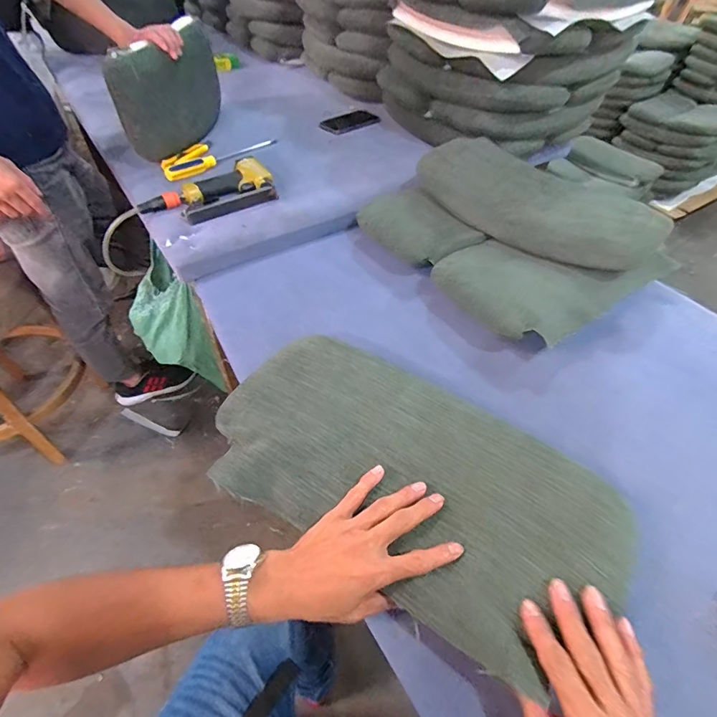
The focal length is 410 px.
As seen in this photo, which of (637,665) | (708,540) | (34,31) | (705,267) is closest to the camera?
(637,665)

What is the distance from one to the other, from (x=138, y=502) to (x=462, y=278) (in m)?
1.193

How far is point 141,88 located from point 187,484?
1.041 m

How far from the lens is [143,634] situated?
1.113ft

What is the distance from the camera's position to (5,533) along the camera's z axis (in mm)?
1229

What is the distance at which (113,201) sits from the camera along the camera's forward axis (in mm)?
1093

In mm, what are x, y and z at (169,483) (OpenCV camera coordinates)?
(-593, 393, 1297)

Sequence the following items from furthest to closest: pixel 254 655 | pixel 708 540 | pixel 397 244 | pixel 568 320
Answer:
pixel 397 244, pixel 568 320, pixel 254 655, pixel 708 540

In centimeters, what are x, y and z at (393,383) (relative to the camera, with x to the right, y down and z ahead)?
(4.3, 3.2, 51.5)

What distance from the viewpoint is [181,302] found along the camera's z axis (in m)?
0.885

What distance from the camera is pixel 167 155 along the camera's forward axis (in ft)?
3.068

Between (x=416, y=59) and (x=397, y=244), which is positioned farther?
(x=416, y=59)

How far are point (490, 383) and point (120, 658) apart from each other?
51.5cm

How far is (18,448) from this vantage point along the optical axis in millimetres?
1408

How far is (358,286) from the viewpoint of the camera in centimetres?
73.0

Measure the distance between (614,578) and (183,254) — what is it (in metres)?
0.749

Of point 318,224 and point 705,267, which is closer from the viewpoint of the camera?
point 318,224

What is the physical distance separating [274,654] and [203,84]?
1.117m

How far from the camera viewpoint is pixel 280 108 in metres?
1.209

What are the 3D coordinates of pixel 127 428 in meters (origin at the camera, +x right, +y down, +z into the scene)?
(-0.796, 0.241, 1.421)

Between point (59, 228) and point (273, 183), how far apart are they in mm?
477

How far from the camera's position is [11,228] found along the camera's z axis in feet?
2.787

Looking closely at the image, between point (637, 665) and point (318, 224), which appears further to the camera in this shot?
point (318, 224)
